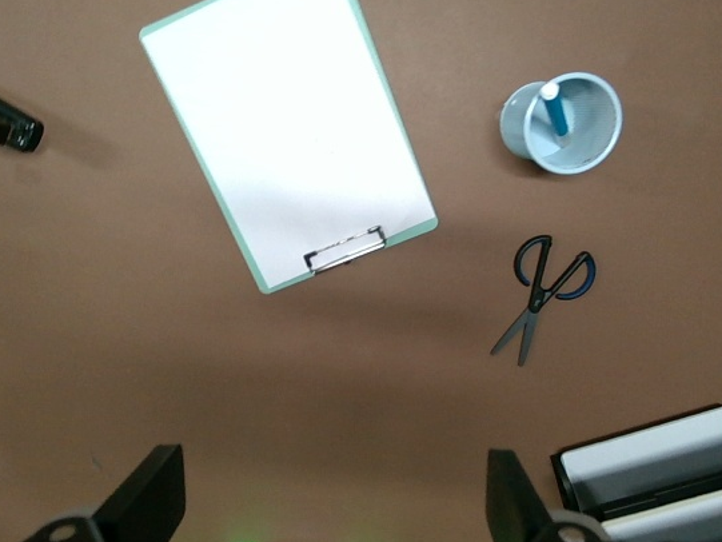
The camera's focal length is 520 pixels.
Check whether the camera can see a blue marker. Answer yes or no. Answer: Yes.
